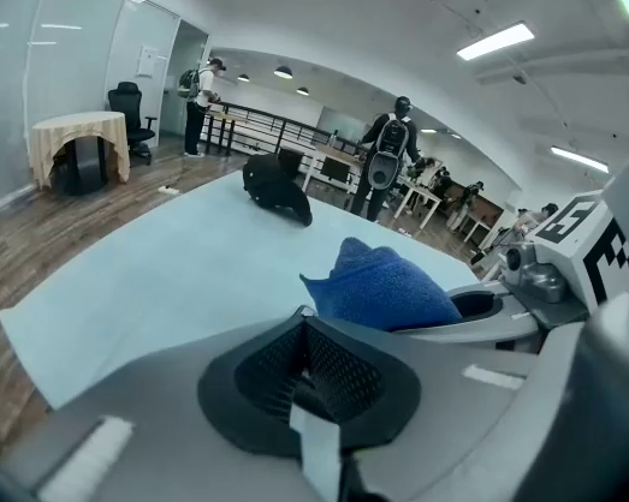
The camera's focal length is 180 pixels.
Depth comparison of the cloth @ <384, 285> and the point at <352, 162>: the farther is the point at <352, 162>.
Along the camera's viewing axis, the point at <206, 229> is 0.3 m out.
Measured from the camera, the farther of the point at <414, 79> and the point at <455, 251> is the point at <455, 251>.
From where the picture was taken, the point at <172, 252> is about 0.3 m away.
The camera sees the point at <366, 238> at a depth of 0.6 m.
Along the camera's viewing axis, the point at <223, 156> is 2.8 m out.
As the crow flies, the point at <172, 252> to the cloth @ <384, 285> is 0.3 m.
